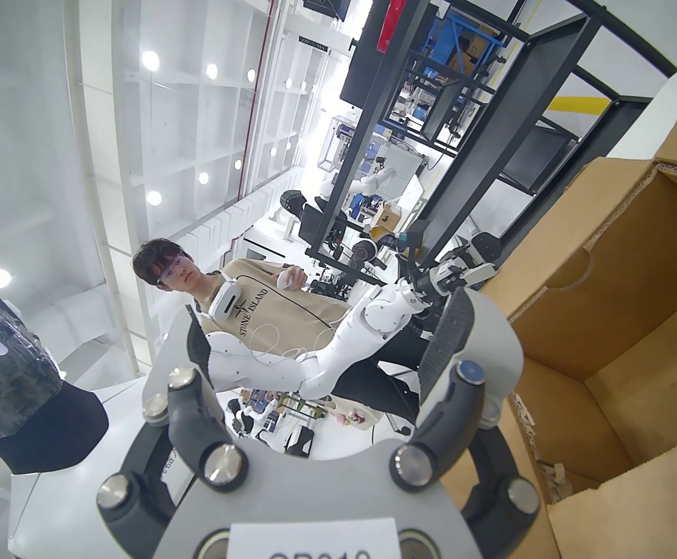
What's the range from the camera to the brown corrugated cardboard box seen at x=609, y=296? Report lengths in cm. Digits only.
25.4

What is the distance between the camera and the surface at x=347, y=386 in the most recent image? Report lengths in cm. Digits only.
103.5

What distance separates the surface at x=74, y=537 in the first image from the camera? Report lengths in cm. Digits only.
24.7

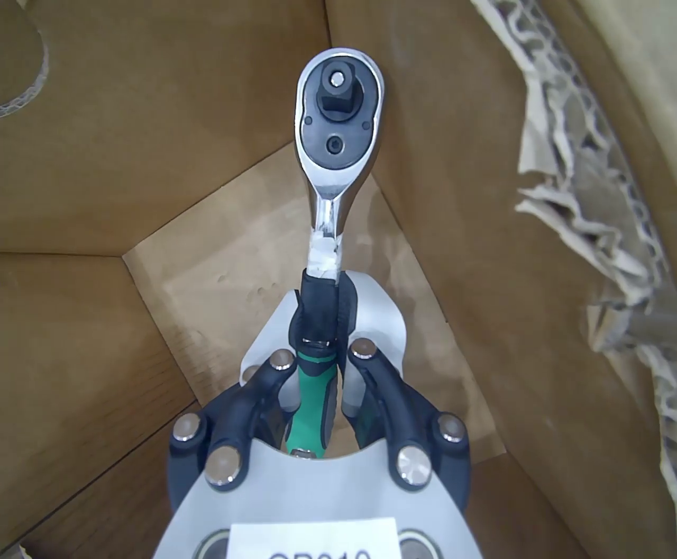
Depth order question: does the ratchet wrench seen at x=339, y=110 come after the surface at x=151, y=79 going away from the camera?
no

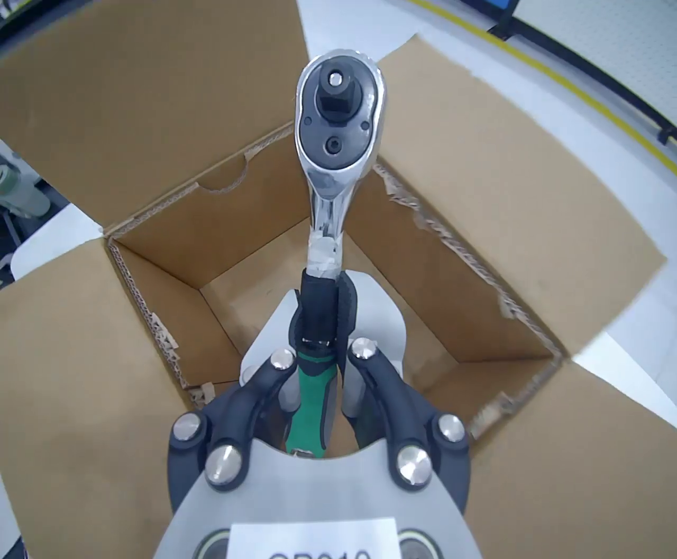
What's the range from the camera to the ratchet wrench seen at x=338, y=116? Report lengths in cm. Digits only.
8.9

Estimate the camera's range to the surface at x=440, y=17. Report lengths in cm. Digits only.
153.7

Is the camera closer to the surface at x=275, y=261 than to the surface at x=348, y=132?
no

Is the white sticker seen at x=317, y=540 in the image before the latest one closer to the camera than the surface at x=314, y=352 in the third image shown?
yes

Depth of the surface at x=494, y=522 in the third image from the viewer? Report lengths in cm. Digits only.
14.0

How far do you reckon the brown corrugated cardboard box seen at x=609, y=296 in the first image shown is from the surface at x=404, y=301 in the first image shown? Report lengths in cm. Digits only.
31.0

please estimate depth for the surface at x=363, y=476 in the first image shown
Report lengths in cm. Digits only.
5.6

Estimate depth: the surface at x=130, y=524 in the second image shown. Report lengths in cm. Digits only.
13.8

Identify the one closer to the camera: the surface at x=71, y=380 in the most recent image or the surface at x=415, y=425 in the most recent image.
surface at x=415, y=425 in the most recent image

